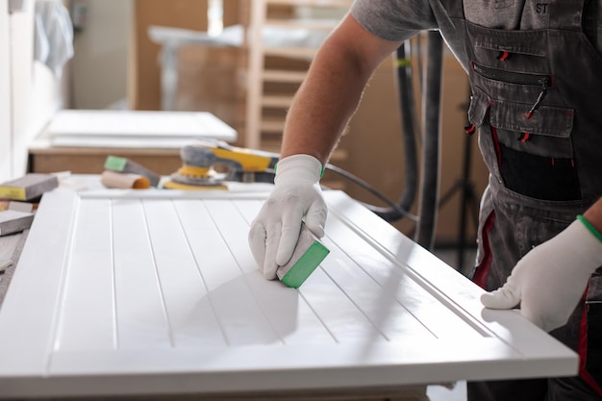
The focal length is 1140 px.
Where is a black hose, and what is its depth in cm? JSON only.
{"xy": [430, 142], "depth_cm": 220.8}
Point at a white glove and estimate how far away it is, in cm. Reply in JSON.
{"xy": [288, 213], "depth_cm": 156.6}
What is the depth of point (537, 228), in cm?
165.2
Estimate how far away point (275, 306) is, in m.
1.41
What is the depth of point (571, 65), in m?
1.58
